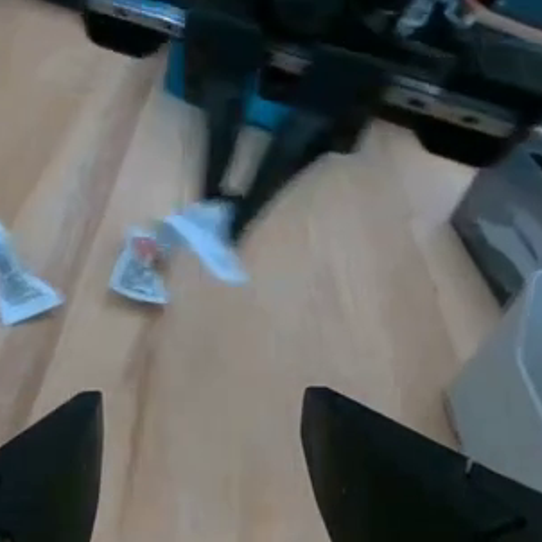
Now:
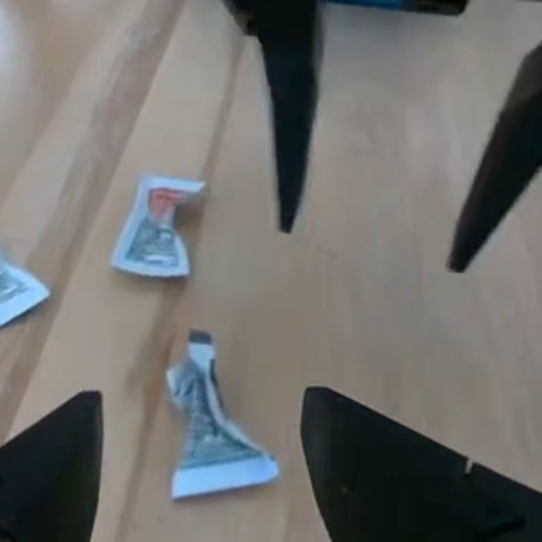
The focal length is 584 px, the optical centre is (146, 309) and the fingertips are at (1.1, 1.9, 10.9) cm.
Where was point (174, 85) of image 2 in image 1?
[143, 162]
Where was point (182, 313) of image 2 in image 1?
[159, 333]
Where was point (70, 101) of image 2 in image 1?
[61, 159]
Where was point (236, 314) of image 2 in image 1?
[200, 340]
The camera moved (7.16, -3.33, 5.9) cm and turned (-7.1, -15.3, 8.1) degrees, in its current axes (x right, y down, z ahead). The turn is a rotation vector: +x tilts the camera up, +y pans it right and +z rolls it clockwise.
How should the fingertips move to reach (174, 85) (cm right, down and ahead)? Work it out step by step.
Match in image 1: (143, 162)
Lens distortion: small
With the camera's turn undone = (143, 162) rotated by (7.1, 15.3, -8.1) degrees = (277, 67)
Shift in x = 277 − 174 = 103 px
Pixels from centre = 277 − 146 = 131 px
Depth = (focal length × move right − pixels from centre × move ahead) / shift = (584 × 7.16 − 131 × 5.9) / 103 = (4181.44 − 772.9) / 103 = 3408.54 / 103 = 33.1 cm
Right of the camera = (x − centre x) × depth / focal length = (174 − 146) × 33.1 / 584 = 1.6 cm
Down from the camera = (y − centre y) × depth / focal length = (85 − 309) × 33.1 / 584 = -12.7 cm
From the fingertips = (right, down, depth) − fingertips = (1.6, -12.7, 33.1) − (1.1, 1.9, 10.9) = (0.5, -14.6, 22.2) cm
Between the fingers? no
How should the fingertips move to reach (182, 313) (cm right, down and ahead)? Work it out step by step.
Match in image 1: (159, 333)
Lens distortion: small
With the camera's turn undone = (159, 333) rotated by (7.1, 15.3, -8.1) degrees = (318, 246)
Shift in x = 318 − 182 = 136 px
Pixels from centre = 318 − 146 = 172 px
Depth = (focal length × move right − pixels from centre × move ahead) / shift = (584 × 7.16 − 172 × 5.9) / 136 = (4181.44 − 1014.8) / 136 = 3166.64 / 136 = 23.3 cm
Right of the camera = (x − centre x) × depth / focal length = (182 − 146) × 23.3 / 584 = 1.4 cm
Down from the camera = (y − centre y) × depth / focal length = (313 − 309) × 23.3 / 584 = 0.2 cm
From the fingertips = (right, down, depth) − fingertips = (1.4, 0.2, 23.3) − (1.1, 1.9, 10.9) = (0.3, -1.7, 12.4) cm
Between the fingers? no
